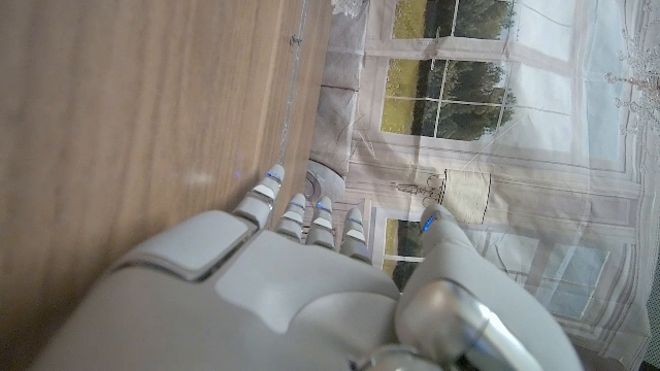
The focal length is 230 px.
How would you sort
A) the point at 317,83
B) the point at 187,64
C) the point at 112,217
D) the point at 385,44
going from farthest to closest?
the point at 385,44
the point at 317,83
the point at 187,64
the point at 112,217

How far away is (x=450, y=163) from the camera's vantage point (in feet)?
1.77

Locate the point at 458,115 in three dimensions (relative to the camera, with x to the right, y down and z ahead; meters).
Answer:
(0.285, -0.165, 0.525)

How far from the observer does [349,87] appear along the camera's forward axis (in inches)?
21.65

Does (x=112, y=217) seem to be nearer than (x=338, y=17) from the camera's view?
Yes

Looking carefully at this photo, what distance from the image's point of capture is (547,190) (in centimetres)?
52.2

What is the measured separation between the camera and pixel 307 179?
0.56 metres

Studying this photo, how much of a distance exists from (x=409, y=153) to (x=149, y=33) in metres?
0.53

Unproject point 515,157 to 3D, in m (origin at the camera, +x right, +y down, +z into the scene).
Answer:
(0.411, -0.077, 0.521)

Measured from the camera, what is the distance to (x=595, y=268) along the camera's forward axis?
1.764ft

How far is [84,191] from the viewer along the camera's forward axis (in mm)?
64

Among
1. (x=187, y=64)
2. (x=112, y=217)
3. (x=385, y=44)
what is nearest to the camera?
(x=112, y=217)

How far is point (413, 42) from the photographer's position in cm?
52.3

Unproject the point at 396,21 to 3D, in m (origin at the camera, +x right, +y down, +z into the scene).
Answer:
(0.143, -0.367, 0.527)

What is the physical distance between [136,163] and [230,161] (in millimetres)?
69

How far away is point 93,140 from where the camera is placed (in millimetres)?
65

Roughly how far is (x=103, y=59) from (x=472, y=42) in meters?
0.63

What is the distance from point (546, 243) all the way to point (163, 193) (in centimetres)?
74.0

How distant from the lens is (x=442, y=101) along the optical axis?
1.721ft

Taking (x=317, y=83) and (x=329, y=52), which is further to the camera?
(x=329, y=52)

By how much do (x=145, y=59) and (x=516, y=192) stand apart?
2.199 feet

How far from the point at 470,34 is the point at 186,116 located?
0.61m

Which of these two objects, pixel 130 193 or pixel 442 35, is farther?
pixel 442 35
